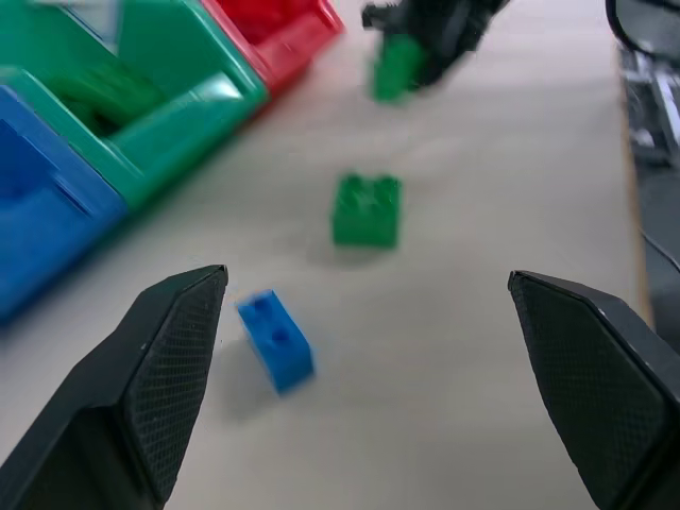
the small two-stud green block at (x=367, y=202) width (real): 1.2 in
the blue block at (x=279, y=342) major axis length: 1.4 in
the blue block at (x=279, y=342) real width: 0.7 in
